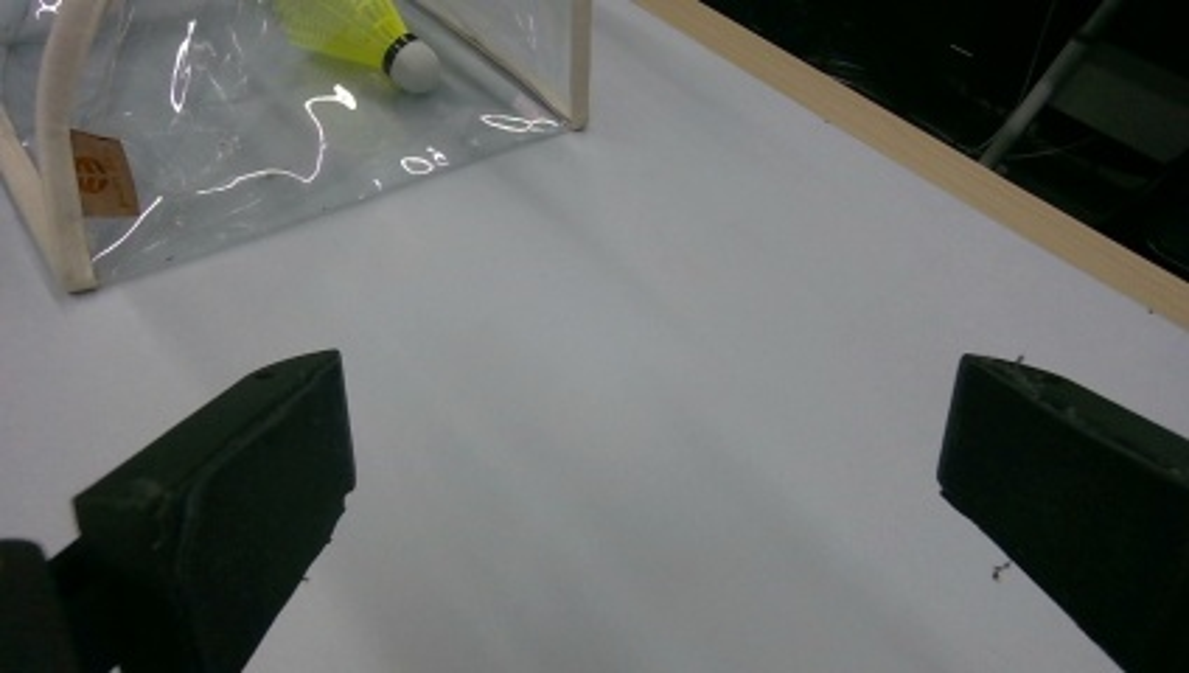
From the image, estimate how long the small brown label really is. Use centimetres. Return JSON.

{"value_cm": 3.0}

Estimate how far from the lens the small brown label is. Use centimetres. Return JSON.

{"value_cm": 22.6}

